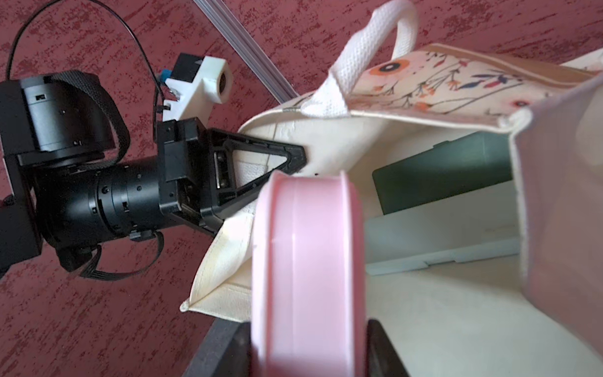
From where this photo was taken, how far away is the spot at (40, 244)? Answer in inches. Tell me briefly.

Estimated at 9.5 inches.

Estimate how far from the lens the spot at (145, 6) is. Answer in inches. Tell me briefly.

24.1 inches or so.

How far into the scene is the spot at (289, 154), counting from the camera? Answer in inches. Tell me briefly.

10.5 inches from the camera.

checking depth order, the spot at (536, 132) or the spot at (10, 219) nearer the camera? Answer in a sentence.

The spot at (536, 132) is the nearer one.

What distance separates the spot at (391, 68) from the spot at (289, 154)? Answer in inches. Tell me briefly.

Somewhere around 3.9 inches.

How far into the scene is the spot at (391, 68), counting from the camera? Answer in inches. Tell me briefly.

About 9.4 inches from the camera.

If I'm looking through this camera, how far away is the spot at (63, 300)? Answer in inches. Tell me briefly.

Around 21.2 inches.

